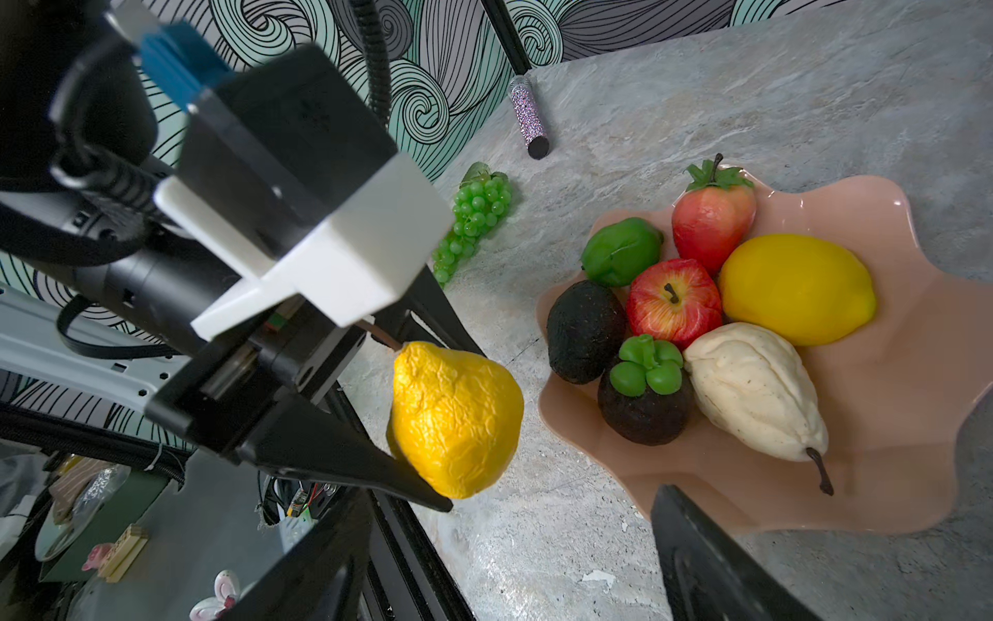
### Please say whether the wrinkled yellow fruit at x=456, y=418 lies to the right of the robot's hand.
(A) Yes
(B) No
(B)

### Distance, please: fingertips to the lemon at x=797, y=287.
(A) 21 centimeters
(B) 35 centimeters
(A)

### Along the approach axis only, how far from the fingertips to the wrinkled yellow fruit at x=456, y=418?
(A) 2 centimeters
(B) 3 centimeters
(B)

